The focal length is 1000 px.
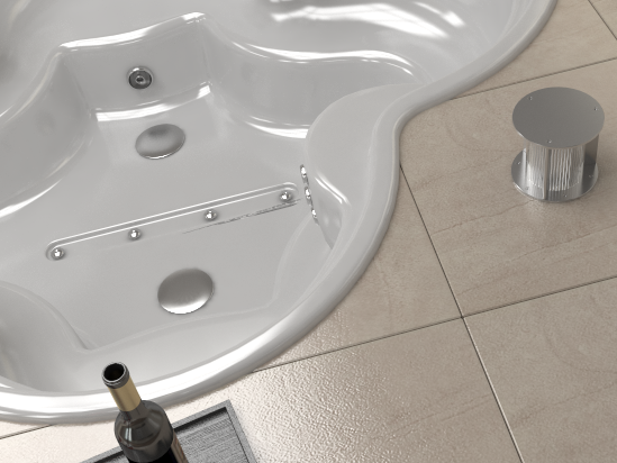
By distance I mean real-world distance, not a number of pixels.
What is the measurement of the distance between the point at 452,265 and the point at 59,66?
5.35 feet

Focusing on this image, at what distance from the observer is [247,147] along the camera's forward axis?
2842mm

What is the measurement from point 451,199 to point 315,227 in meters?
0.59

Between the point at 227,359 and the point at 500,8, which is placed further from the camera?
the point at 500,8

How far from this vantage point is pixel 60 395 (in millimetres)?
1546

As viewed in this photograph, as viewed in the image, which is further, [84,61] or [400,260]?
[84,61]

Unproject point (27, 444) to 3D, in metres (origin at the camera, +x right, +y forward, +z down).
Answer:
(-0.43, 1.52, 0.32)

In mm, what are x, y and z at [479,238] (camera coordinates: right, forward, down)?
(287, 1665, 12)

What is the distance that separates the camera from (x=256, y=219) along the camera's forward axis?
104 inches

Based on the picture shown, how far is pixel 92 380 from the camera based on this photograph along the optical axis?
2.07m

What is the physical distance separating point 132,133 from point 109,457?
1.63 meters

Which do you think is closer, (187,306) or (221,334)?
(221,334)

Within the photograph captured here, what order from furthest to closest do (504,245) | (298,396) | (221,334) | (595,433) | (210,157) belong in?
(210,157)
(221,334)
(504,245)
(298,396)
(595,433)

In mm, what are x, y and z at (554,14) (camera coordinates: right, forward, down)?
(505, 2037, -446)

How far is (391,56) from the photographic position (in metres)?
2.65

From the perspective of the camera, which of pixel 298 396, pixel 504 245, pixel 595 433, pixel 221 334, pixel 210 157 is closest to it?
pixel 595 433

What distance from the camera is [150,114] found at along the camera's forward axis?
3.00 metres

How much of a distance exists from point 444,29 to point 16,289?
1.28 m

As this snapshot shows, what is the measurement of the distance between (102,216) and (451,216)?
131 centimetres

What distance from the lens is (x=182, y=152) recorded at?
113 inches

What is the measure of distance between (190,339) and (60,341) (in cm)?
29

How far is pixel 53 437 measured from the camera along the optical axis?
4.99 ft

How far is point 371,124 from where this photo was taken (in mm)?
1963
